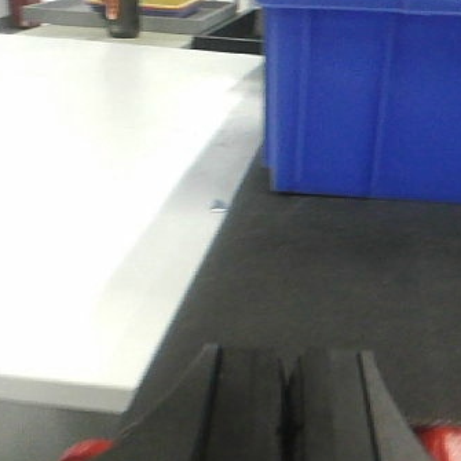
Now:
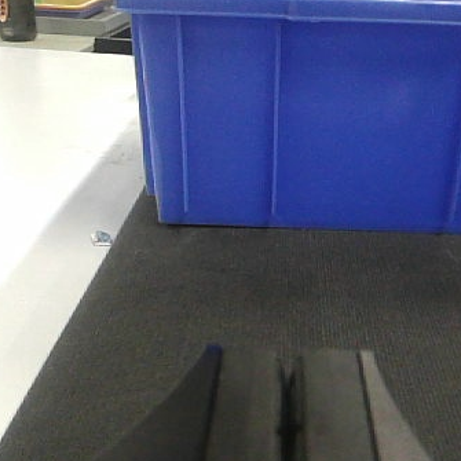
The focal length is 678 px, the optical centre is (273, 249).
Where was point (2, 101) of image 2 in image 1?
[118, 88]
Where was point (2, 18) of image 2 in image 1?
[111, 16]
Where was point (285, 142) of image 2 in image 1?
[388, 122]
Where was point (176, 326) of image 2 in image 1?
[296, 270]
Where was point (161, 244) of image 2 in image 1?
[275, 208]
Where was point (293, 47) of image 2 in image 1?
[401, 38]
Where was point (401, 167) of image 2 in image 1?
out of view
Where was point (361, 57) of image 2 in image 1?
out of view
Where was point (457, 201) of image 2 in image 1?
out of view
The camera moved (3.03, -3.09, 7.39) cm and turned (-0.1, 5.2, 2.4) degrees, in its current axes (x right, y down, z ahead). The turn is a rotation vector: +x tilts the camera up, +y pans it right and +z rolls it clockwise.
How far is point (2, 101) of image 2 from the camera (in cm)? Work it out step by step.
Match in image 1: (118, 88)
Lens distortion: small
Without the rotation = (118, 88) rotated by (0.1, -5.2, -2.4) degrees = (45, 91)
Disparity in x = 45 - 2 = 43 px
Pixels from centre = 45 - 273 = -228 px
Depth = (focal length * move right - pixels from centre * move ahead) / disparity = (678 * 3.03 - (-228) * 7.39) / 43 = (2054.34 - (-1684.92)) / 43 = 3739.26 / 43 = 87.0 cm
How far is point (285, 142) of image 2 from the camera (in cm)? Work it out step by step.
Match in image 1: (388, 122)
Lens distortion: small
Without the rotation = (388, 122) rotated by (0.1, -5.2, -2.4) degrees = (320, 119)
Disparity in x = 320 - 285 = 35 px
Pixels from centre = 320 - 273 = 47 px
Depth = (focal length * move right - pixels from centre * move ahead) / disparity = (678 * 3.03 - 47 * 7.39) / 35 = (2054.34 - 347.33) / 35 = 1707.01 / 35 = 48.8 cm
